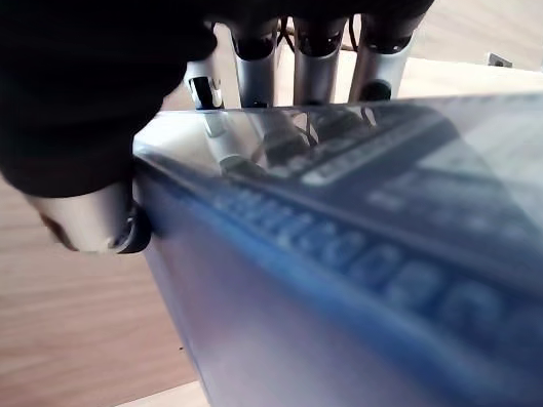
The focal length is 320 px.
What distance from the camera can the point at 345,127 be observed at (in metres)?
0.082

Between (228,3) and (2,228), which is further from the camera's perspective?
(2,228)

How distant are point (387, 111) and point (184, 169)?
0.054 meters

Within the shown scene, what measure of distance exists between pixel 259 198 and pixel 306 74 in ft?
0.261

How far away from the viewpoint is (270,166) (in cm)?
7.2

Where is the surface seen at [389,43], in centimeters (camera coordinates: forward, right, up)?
(10.2, 3.5, 4.8)

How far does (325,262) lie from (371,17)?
0.072m

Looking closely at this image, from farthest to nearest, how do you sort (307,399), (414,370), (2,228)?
(2,228) → (307,399) → (414,370)

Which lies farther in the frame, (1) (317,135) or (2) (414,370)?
(1) (317,135)

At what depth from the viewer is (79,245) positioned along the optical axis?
0.291 feet

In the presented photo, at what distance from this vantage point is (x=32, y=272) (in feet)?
0.832

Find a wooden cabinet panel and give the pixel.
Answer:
[25, 327]

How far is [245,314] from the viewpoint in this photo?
0.073 meters

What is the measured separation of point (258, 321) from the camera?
2.73 inches

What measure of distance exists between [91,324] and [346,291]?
32.7 centimetres

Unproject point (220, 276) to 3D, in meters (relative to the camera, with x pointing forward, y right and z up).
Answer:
(0.077, -0.012, -0.018)

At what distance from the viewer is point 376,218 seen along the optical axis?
2.14 inches

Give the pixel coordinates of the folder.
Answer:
[384, 285]

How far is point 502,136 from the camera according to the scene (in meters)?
0.072
